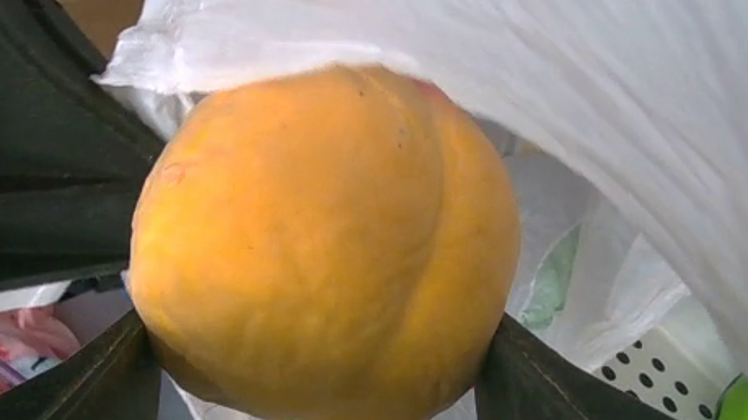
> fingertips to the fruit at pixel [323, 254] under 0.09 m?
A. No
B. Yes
B
